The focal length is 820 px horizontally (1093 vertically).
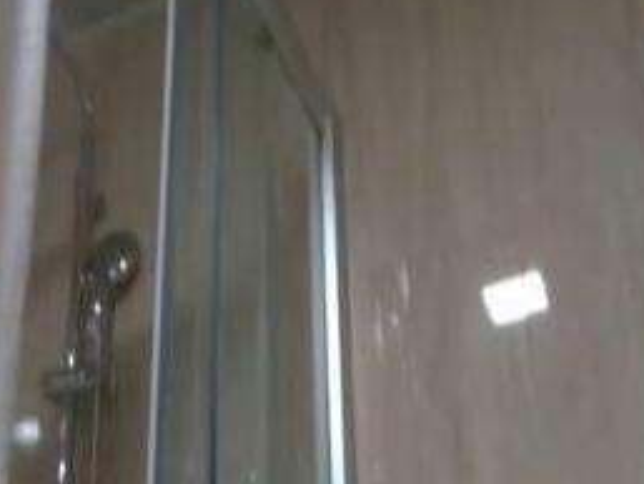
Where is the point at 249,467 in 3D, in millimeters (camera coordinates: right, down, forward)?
(-86, 193, 924)

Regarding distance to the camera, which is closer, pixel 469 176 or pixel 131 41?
pixel 469 176

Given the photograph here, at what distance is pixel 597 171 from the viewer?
122.0cm

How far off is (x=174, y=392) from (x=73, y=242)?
30.30 inches

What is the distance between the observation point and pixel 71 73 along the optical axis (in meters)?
1.67

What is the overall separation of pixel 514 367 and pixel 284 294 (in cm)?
33.7

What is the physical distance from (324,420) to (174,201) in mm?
383

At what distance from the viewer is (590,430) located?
3.518 ft

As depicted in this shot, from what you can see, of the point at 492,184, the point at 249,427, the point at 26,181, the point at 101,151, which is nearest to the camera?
the point at 26,181

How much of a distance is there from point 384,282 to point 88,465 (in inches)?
21.12

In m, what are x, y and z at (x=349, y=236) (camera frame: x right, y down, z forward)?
(0.041, -0.005, 1.337)

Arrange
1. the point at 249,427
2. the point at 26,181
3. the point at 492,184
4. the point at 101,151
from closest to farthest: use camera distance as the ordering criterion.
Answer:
the point at 26,181 < the point at 249,427 < the point at 492,184 < the point at 101,151

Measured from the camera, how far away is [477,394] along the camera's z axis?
1150 millimetres

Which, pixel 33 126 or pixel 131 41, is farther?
pixel 131 41

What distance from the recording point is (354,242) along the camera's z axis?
4.366ft

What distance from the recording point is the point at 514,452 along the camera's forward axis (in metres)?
1.10

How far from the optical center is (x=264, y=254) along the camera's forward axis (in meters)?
1.11

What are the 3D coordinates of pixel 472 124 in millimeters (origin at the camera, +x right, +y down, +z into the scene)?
(236, -139, 1333)

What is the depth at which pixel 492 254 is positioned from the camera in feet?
4.03

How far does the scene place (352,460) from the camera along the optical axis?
3.857 feet

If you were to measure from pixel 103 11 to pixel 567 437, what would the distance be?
111.6 centimetres

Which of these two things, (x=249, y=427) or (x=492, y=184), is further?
(x=492, y=184)

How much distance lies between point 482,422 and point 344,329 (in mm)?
240
